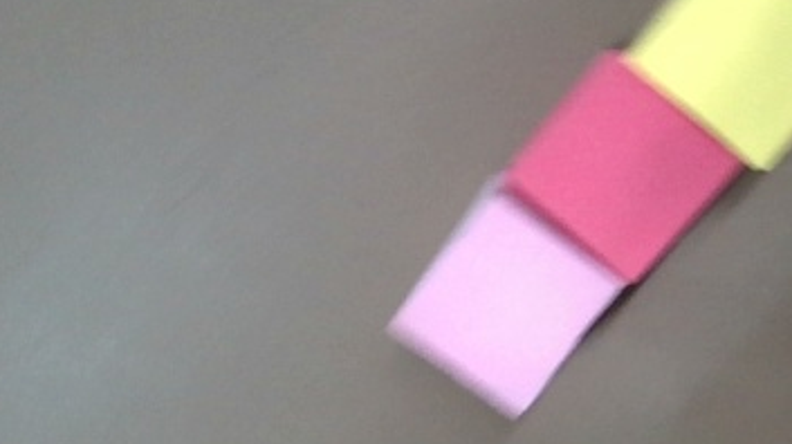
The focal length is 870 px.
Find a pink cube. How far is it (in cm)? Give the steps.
Position in the image: (618, 167)
Endpoints: (553, 113), (685, 227)
Apparent size = √((685 - 553)² + (227 - 113)²) = 174 px
Actual size ≈ 6.2 cm
Depth = focal length × actual size / apparent size = 870 × 6.2 / 174 = 31.0 cm
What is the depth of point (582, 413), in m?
0.39
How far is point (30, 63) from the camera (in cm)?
37.3
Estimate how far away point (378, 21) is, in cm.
35.9
